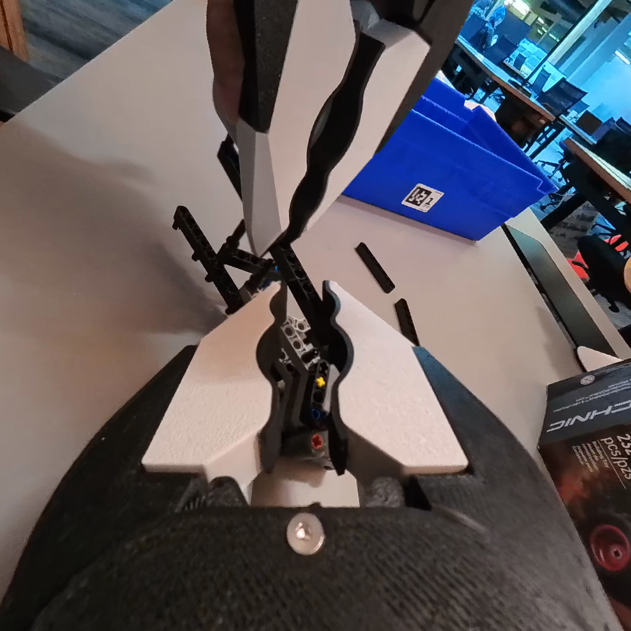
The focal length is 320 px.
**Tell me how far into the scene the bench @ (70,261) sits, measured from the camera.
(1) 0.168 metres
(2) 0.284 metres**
1

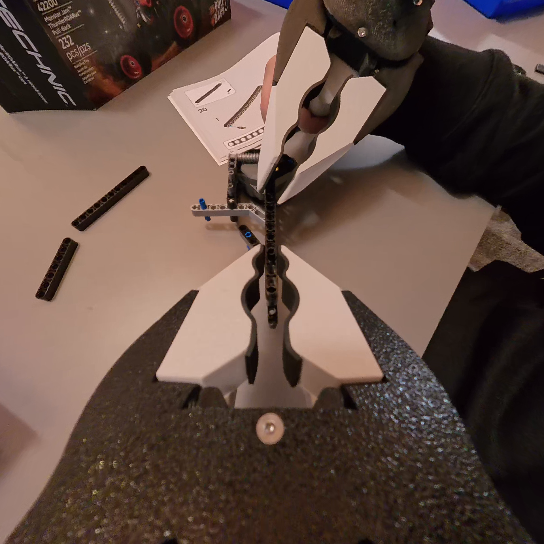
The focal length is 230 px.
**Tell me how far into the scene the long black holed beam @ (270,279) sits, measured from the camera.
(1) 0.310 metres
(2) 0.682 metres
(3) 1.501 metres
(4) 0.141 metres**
4

